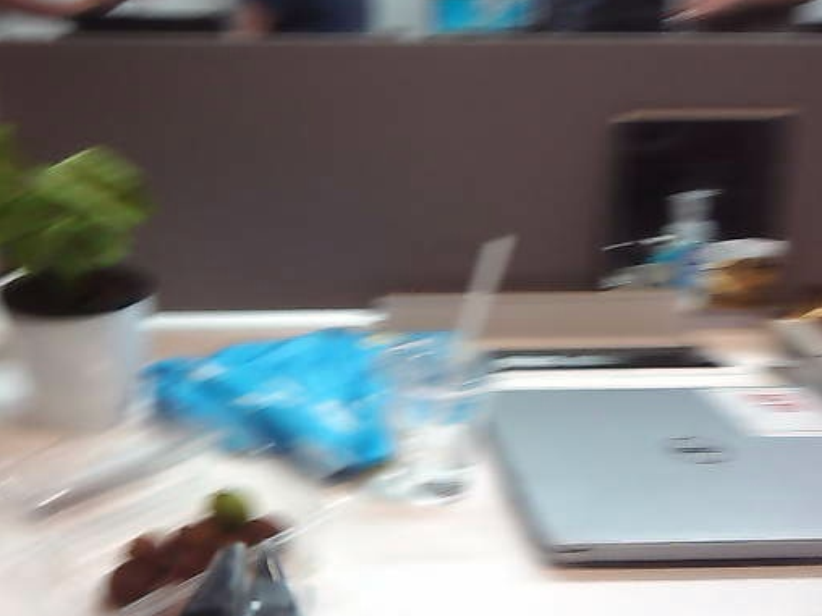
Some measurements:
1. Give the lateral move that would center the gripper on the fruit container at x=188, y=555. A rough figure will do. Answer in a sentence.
Seen from the wrist camera, the fruit container at x=188, y=555 is offset from the fingertips by 3 inches to the left.
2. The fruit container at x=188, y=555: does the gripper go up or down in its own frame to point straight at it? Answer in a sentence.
In the gripper frame, the vertical direction toward the fruit container at x=188, y=555 is down.
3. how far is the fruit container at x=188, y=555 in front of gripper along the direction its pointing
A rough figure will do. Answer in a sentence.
Only counting the approach direction, the fruit container at x=188, y=555 is forward of the fingertip plane by 10 inches.
